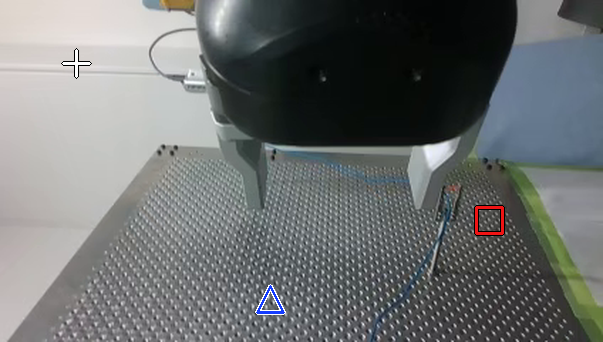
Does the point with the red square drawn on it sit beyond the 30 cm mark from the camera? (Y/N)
Y
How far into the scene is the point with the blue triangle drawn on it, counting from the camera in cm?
That's 64.5 cm.
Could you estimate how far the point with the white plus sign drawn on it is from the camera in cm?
The point with the white plus sign drawn on it sits about 146.7 cm away.
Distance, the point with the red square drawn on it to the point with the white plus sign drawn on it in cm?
roughly 138.3 cm
